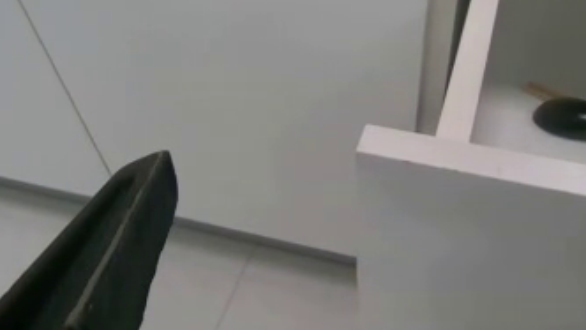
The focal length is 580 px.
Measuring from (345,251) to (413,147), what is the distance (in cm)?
48.7

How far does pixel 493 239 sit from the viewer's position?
25.6 cm

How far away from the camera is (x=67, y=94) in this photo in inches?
25.77

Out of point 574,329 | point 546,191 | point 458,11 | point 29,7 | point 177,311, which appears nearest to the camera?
point 546,191

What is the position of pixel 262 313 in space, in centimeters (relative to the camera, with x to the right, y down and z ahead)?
(-4.0, 20.1, 77.5)

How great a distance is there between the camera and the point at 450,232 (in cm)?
26.2

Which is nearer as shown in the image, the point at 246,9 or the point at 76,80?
the point at 246,9

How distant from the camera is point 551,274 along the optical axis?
0.26 metres

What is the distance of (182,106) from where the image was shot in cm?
60.9

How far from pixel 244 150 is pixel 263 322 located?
261mm

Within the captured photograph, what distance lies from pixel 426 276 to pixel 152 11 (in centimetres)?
36.0

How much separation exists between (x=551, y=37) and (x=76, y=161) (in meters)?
0.57

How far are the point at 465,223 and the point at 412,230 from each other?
2.7 centimetres

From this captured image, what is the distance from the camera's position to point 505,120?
49.9 cm

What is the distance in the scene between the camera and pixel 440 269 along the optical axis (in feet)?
0.94

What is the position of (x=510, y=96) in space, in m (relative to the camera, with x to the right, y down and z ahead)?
(0.201, -0.063, 0.516)

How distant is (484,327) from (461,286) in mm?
42

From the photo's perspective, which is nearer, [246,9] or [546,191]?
[546,191]

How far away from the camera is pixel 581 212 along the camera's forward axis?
0.746 feet

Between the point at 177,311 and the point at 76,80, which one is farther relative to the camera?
the point at 177,311

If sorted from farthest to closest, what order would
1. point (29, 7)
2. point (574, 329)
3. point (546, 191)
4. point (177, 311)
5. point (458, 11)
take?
point (177, 311), point (29, 7), point (458, 11), point (574, 329), point (546, 191)

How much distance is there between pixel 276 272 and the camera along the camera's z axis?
81.3cm

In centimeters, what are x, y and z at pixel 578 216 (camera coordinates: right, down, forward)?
(11.9, 2.2, 23.0)
